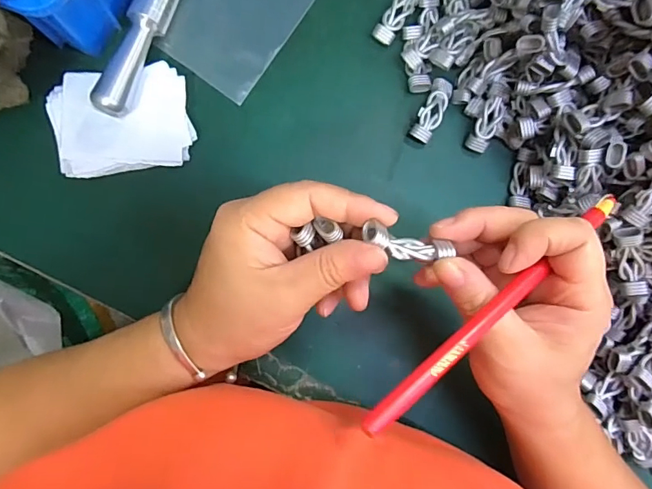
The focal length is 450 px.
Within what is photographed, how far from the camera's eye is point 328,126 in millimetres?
312

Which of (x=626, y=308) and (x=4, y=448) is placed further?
(x=626, y=308)

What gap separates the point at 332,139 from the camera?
0.313 meters

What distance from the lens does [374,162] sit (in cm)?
31.6

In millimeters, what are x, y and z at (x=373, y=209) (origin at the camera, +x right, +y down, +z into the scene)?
(22, -16, 209)

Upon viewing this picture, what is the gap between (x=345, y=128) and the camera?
0.314 m

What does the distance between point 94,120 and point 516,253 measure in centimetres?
26.0

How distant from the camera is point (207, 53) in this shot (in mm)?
315

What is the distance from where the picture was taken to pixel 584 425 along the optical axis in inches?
9.28

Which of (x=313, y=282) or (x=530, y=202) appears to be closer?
(x=313, y=282)

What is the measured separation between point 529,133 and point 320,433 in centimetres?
23.0

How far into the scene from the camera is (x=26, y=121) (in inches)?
11.19

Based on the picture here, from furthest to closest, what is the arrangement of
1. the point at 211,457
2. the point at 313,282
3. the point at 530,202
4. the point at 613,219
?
the point at 530,202, the point at 613,219, the point at 313,282, the point at 211,457

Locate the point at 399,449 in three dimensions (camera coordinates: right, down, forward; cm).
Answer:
(3.8, 10.5, 23.3)

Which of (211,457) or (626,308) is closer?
(211,457)

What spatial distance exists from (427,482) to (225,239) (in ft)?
0.489

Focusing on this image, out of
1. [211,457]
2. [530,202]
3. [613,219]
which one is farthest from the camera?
[530,202]

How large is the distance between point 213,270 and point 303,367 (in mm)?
127

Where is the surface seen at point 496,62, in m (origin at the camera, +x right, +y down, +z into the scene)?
(0.110, -0.118, 0.295)

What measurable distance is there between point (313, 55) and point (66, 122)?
0.165 metres

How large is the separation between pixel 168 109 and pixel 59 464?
20.9cm

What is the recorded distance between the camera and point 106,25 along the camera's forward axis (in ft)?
0.935

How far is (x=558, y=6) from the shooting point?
0.256 metres
